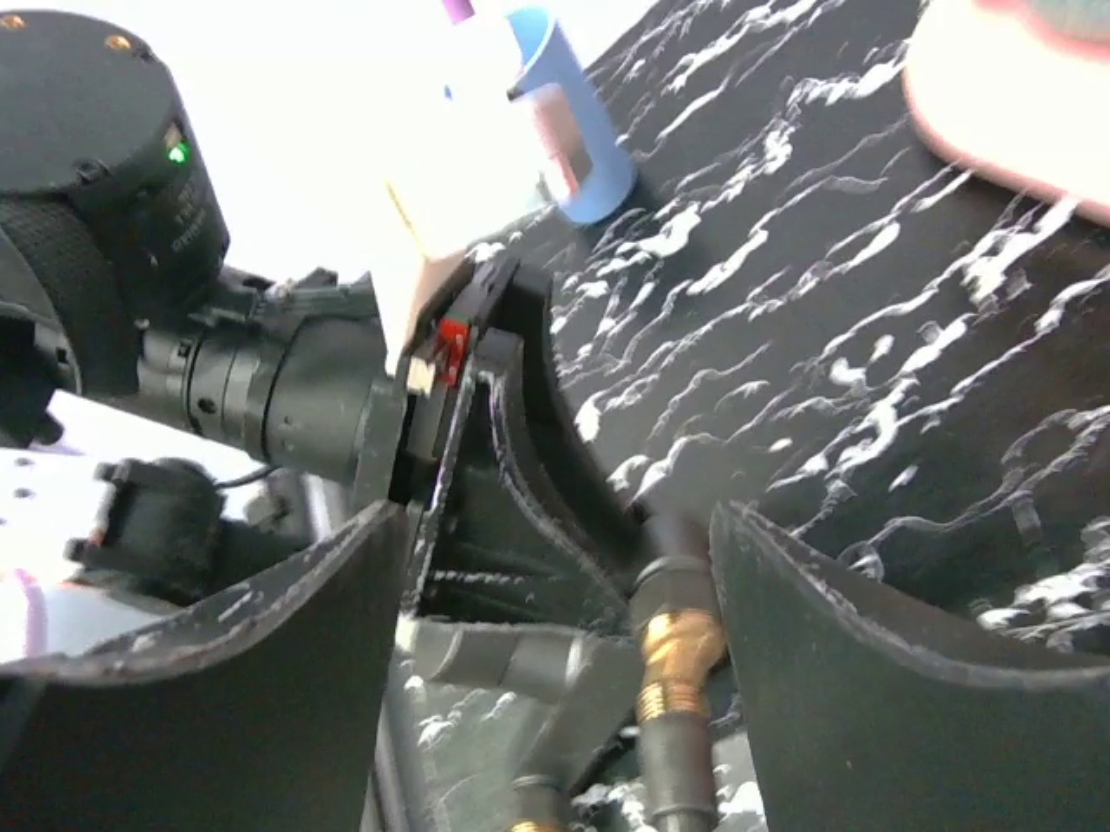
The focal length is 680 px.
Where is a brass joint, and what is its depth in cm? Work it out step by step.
Position in the image: (684, 649)
Opposite edges: (679, 711), (685, 611)
Size in pixels = √((685 - 679)² + (711 - 611)²) = 100 px
Physical size ≈ 2.8 cm
Depth = focal length × physical size / size in pixels = 680 × 2.8 / 100 = 19.0 cm
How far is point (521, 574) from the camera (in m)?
0.218
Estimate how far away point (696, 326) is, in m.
0.400
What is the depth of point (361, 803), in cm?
11.7
